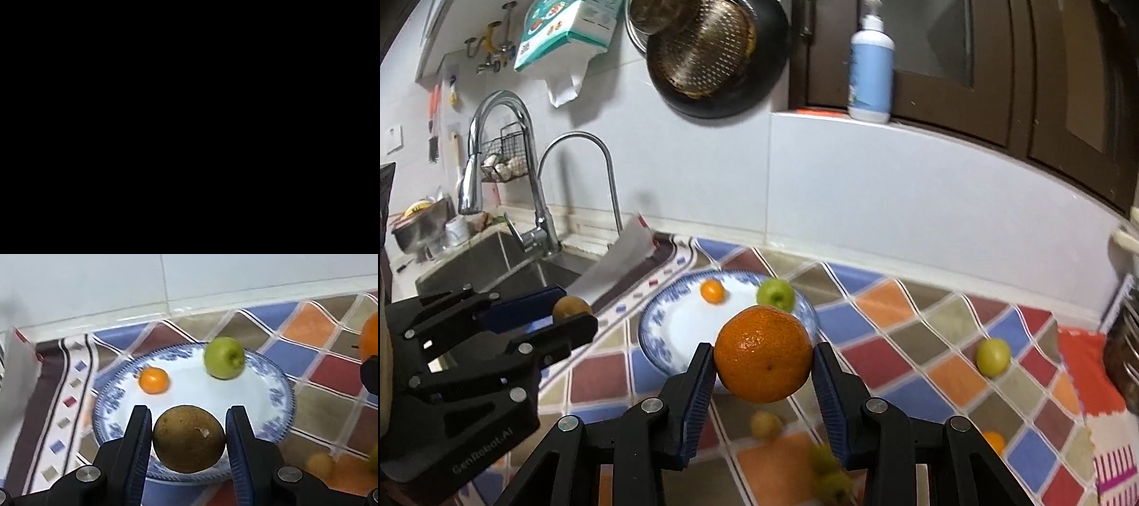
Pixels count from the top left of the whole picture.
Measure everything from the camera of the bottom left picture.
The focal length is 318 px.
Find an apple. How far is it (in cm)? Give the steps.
Location: (224, 358)
Edge pixels: (224, 336), (224, 380)
Apparent span = 380 - 336 = 44 px
True span ~ 5.1 cm
Distance = focal length * true span / apparent span = 318 * 5.1 / 44 = 36.9 cm
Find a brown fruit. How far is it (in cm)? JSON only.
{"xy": [188, 438], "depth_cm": 10.6}
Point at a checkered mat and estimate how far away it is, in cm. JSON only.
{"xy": [337, 412], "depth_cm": 30.9}
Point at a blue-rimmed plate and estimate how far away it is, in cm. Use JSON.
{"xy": [275, 397], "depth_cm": 32.9}
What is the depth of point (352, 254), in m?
0.457
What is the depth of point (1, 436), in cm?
30.6
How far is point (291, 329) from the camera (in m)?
0.450
